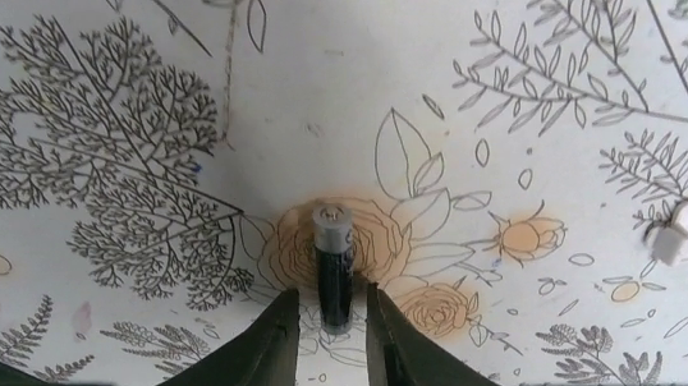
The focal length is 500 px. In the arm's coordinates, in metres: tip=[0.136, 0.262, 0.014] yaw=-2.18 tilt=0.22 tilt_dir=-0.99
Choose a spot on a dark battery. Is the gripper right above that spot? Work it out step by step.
Dark battery: pixel (333, 258)
Spot straight below the gripper: (332, 300)
Error right in the image ≈ 0.000 m
Error up in the image ≈ 0.019 m
Image right, in the arm's axes = (cos(yaw), sin(yaw)) = (cos(-2.18), sin(-2.18)) = (-0.572, -0.820)
Image up, in the arm's axes = (-sin(yaw), cos(yaw)) = (0.820, -0.572)
Move = error right * image right + error up * image up = 0.000 * (-0.572, -0.820) + 0.019 * (0.820, -0.572) = (0.016, -0.011) m
Target = tip + move = (0.136, 0.262) + (0.016, -0.011) = (0.152, 0.251) m
Length of the move = sqrt(0.016^2 + (-0.011)^2) = 0.019 m
Lined up (within 0.02 m)? 0.019 < 0.02, so yes
